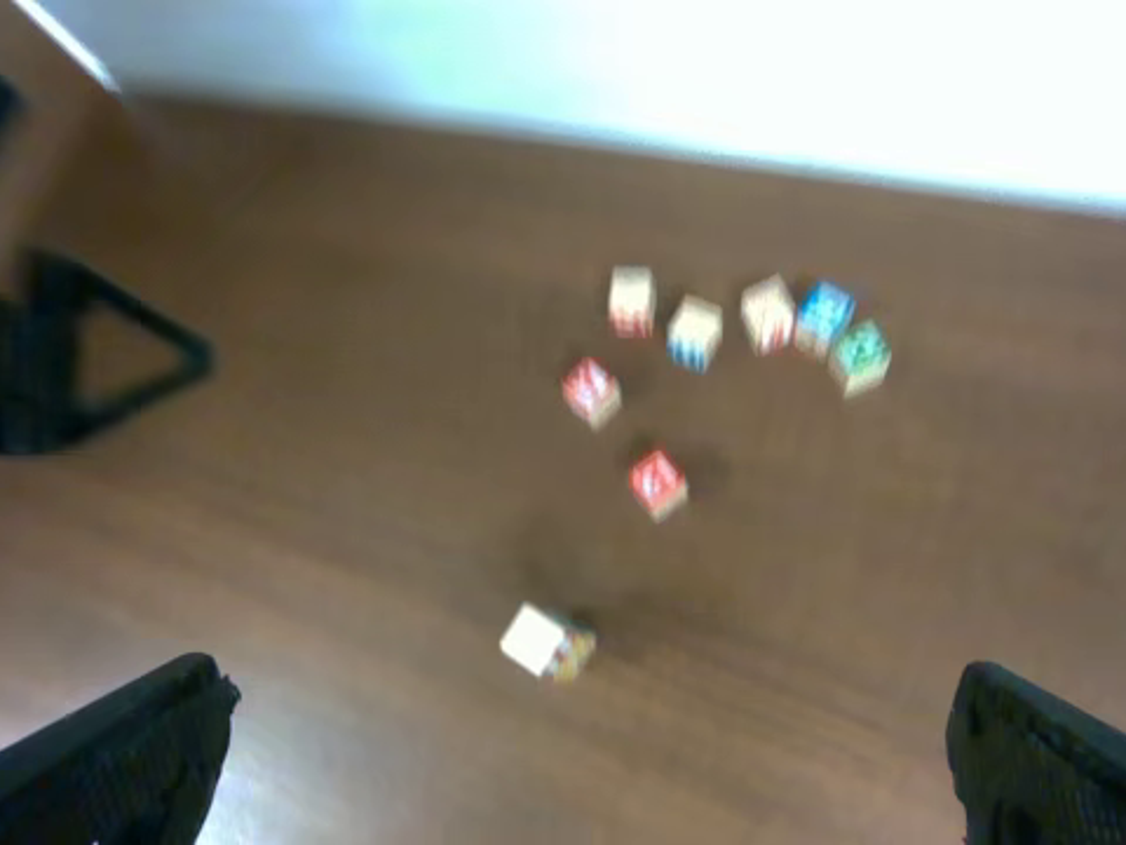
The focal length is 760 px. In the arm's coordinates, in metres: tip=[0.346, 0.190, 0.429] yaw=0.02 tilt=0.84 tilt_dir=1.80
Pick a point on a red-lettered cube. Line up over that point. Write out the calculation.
Red-lettered cube: pixel (655, 480)
Where the gripper would land: (739, 728)
Error right in the picture ≈ -0.045 m
Error up in the picture ≈ 0.160 m
Picture right, in the arm's axes = (cos(yaw), sin(yaw)) = (cos(0.02), sin(0.02)) = (1.000, 0.020)
Picture up, in the arm's axes = (-sin(yaw), cos(yaw)) = (-0.020, 1.000)
Move = error right × picture right + error up × picture up = -0.045 × (1.000, 0.020) + 0.160 × (-0.020, 1.000) = (-0.048, 0.159) m
Target = tip + move = (0.346, 0.190) + (-0.048, 0.159) = (0.298, 0.349) m
Distance to move = √((-0.048)² + 0.159²) = 0.166 m
Lined up before the move (within 0.02 m)? 0.166 ≥ 0.02, so no
